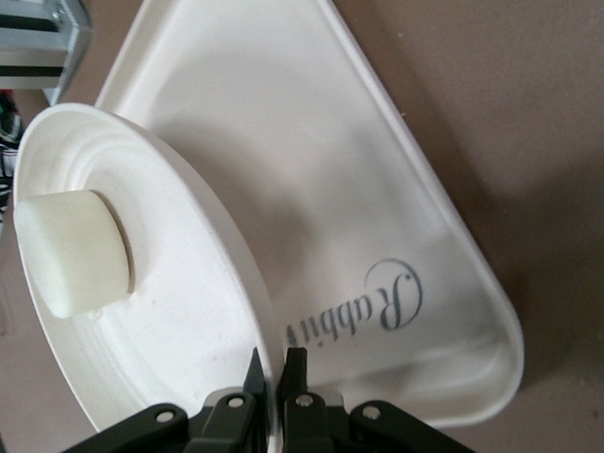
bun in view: Yes
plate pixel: (179, 315)
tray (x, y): (387, 211)
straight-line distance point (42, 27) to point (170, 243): 19.1 centimeters
